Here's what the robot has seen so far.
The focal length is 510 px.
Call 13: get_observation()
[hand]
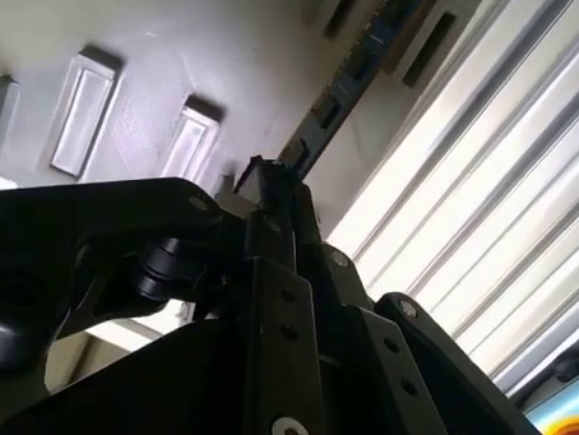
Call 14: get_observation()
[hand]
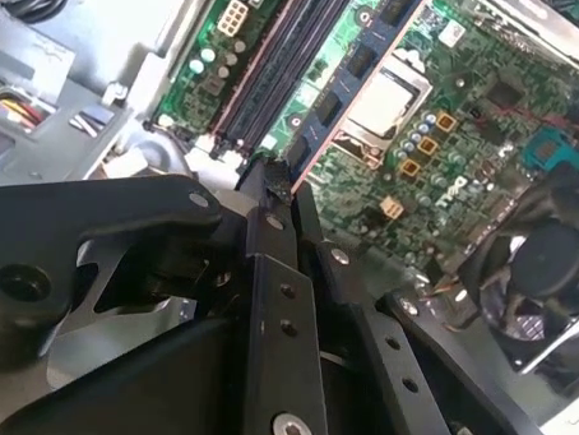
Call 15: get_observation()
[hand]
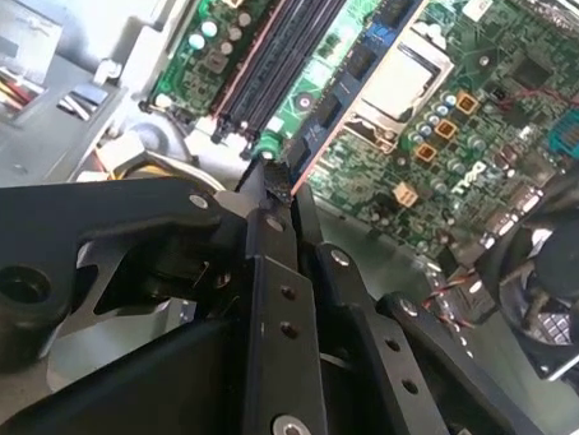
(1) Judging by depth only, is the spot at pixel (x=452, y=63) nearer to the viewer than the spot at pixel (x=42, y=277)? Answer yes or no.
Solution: No.
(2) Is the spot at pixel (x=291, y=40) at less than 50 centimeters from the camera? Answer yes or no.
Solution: Yes.
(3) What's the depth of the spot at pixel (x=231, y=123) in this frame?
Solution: 29.9 centimeters.
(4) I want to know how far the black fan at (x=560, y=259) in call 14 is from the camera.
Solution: 26.8 centimeters.
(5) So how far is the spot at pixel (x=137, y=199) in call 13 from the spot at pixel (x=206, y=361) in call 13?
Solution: 3.6 centimeters.
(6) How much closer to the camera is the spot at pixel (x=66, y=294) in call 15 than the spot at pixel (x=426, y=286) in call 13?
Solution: 20.6 centimeters.
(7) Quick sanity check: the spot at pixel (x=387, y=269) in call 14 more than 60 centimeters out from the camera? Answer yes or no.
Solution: No.
